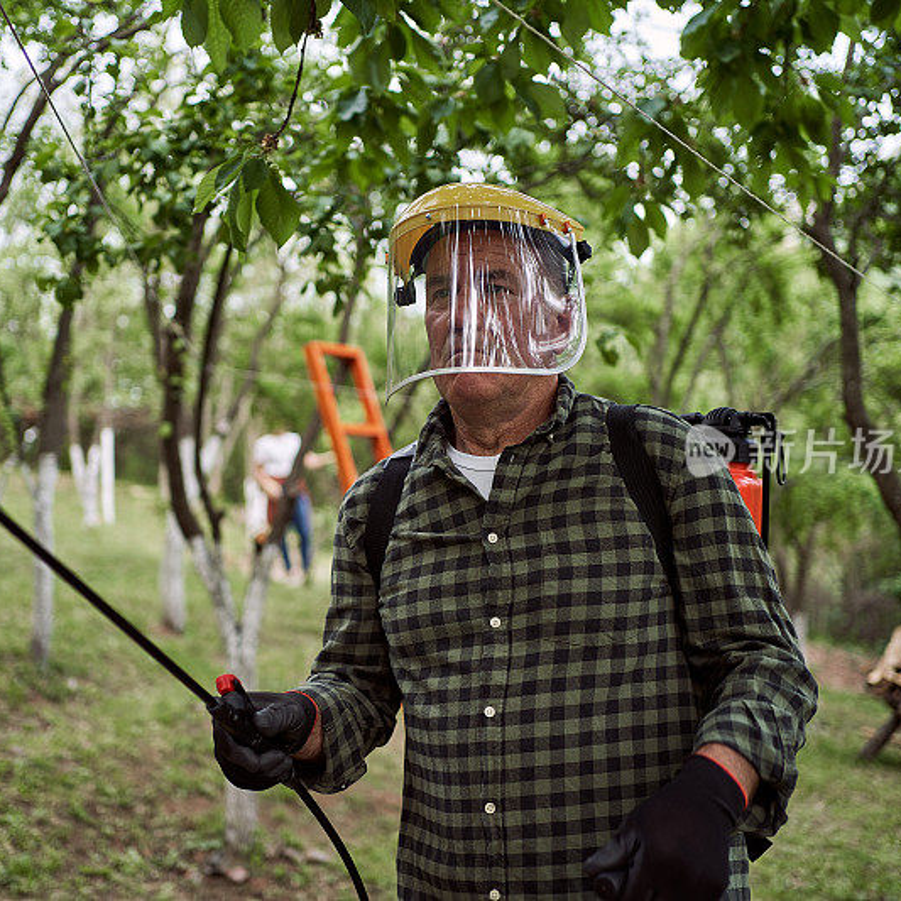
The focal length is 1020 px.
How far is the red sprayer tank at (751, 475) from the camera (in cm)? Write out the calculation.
Edge pixels: (681, 416), (770, 530)
True size ≈ 29.3 cm
Size in pixels = √((770 - 681)² + (530 - 416)²) = 145 px
Distance = focal length · true size / size in pixels = 1020 · 29.3 / 145 = 206.1 cm
